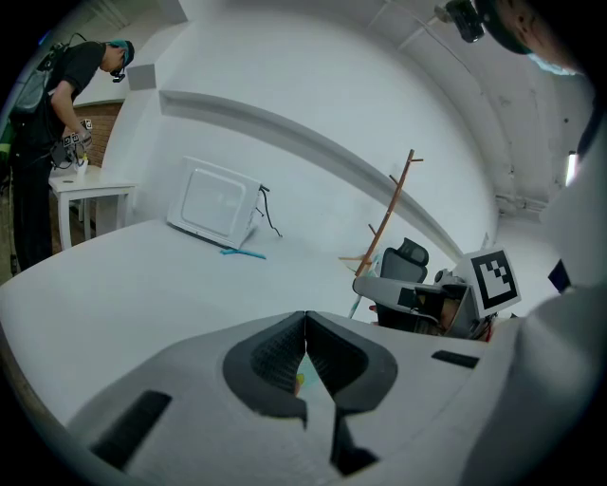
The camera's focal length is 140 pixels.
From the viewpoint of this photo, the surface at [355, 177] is 1055 mm away.
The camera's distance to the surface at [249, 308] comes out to 279 mm.
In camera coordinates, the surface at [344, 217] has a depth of 1127 mm.
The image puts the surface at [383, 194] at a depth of 1128 mm.
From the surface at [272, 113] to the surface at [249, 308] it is 1051 mm.
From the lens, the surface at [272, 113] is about 713 mm away.
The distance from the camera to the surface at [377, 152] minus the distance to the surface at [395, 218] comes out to -306 mm.
